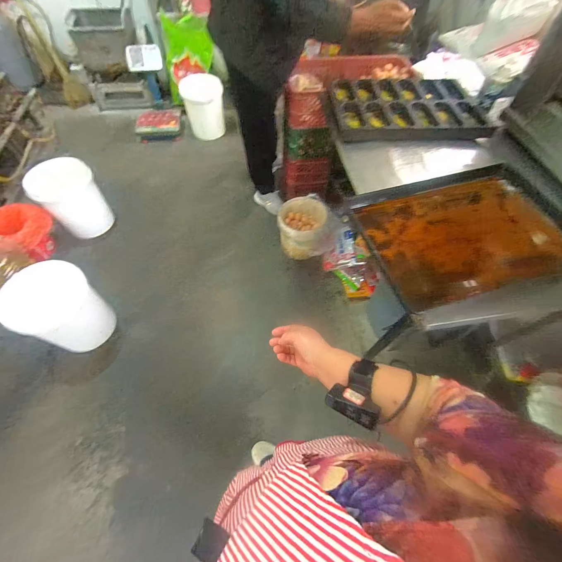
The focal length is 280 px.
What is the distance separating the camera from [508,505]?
15.0 centimetres

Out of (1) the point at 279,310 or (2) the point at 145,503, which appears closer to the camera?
(2) the point at 145,503

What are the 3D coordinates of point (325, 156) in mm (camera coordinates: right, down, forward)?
(260, -722, 1608)

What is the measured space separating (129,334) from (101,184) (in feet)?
3.667

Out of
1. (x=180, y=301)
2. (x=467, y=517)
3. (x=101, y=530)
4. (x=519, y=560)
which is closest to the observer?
(x=519, y=560)

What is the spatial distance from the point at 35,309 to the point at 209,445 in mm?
932

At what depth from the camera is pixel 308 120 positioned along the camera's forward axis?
140.7cm

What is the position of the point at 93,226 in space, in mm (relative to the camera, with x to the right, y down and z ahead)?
(-1155, -333, 1714)

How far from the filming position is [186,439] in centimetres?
118.8

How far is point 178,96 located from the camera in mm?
2219

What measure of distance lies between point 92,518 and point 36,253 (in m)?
1.283

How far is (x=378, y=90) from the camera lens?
1.205 meters

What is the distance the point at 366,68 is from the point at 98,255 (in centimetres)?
186.8

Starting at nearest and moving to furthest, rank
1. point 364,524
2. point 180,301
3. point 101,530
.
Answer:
point 364,524 → point 101,530 → point 180,301

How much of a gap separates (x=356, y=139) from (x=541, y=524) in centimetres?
111.4

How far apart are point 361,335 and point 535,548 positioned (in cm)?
133.8

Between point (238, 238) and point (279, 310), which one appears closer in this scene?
point (279, 310)

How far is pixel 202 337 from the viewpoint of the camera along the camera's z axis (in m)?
1.369

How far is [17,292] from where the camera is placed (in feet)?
3.652

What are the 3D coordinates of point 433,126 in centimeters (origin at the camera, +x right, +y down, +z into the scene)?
(58.1, -58.6, 105.6)

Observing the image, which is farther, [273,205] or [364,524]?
[273,205]

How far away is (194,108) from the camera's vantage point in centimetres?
211.2

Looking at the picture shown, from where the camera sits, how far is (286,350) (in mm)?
530
